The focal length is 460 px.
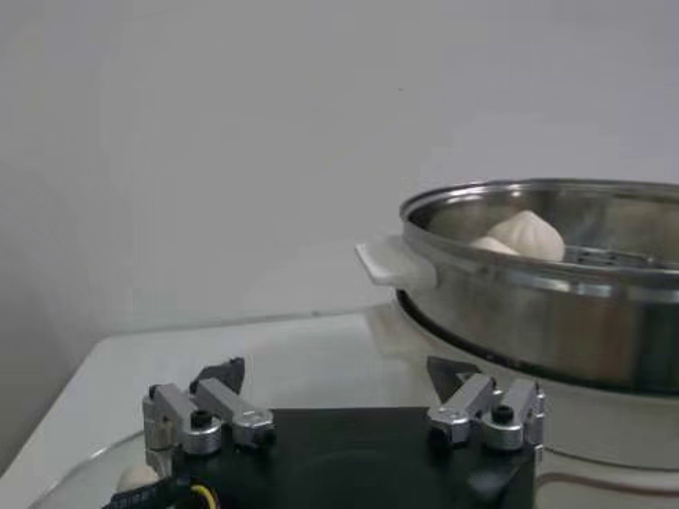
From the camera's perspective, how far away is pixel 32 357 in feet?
2.16

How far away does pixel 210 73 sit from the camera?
59.0cm

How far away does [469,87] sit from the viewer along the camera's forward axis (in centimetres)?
65.0

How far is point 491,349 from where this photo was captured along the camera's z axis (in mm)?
294

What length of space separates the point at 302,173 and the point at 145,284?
0.920 feet

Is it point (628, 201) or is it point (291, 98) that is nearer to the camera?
point (628, 201)

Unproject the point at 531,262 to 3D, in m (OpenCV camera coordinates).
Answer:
(0.111, 0.005, 0.271)

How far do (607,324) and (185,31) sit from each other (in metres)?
0.56

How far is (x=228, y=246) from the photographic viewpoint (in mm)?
657

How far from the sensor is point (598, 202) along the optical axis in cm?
48.4

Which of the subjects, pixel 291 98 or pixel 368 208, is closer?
pixel 291 98

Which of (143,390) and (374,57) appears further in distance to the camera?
(374,57)

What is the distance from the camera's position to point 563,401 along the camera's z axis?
0.898ft

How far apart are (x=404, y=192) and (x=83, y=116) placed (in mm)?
451

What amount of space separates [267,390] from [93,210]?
350mm

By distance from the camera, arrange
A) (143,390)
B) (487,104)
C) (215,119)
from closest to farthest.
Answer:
(143,390)
(215,119)
(487,104)

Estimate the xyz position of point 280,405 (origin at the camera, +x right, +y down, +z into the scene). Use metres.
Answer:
(-0.066, 0.167, 0.497)

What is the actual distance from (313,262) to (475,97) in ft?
1.07

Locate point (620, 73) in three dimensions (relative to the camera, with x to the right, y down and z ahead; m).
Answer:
(0.401, -0.258, 0.681)

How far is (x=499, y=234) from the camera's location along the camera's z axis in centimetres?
45.8

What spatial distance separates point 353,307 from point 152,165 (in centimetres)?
35.9

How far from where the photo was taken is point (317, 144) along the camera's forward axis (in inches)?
25.10

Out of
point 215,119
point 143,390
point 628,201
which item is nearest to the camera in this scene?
point 628,201
